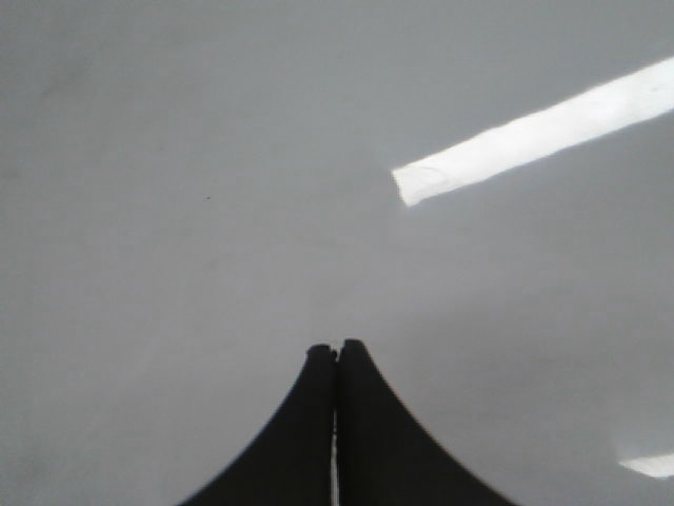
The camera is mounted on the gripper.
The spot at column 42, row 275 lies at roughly 0.302 meters from the camera.
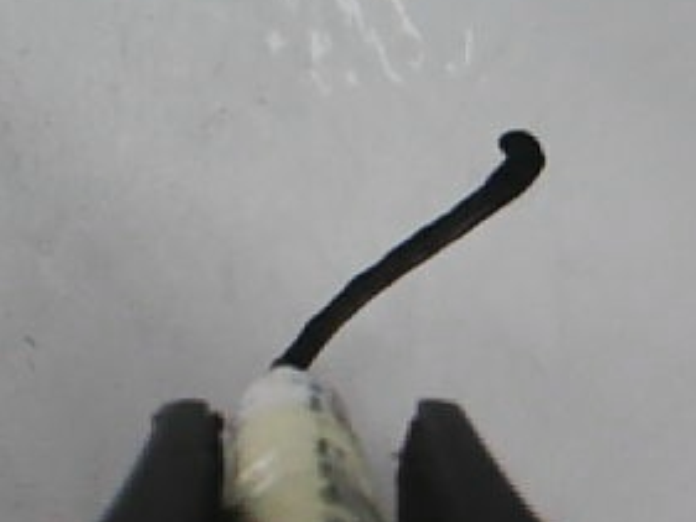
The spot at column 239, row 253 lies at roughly 0.189 meters from the camera.
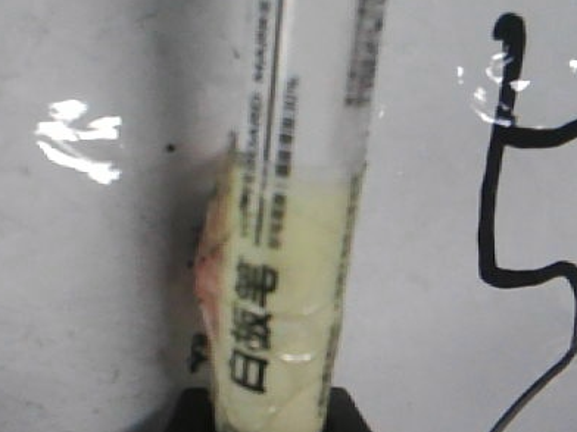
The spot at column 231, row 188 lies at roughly 0.082 meters from the camera.
